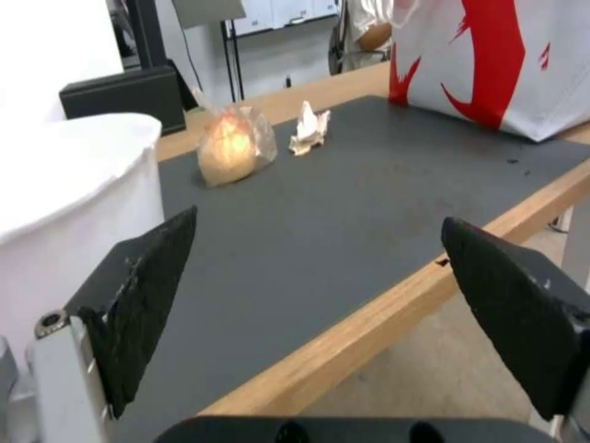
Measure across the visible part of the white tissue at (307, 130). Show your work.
Physical size ~ 4.6 cm
Opposite edges: (296, 126), (324, 136)
Size in pixels = sqrt((324 - 296)**2 + (136 - 126)**2) = 30 px
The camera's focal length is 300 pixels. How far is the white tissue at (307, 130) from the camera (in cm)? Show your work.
Depth = focal length * physical size / size in pixels = 300 * 4.6 / 30 = 46.0 cm
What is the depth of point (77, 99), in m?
0.53
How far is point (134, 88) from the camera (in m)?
0.56
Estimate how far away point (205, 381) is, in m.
0.19
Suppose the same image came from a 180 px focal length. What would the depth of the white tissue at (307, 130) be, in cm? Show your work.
Depth = focal length * physical size / size in pixels = 180 * 4.6 / 30 = 27.6 cm
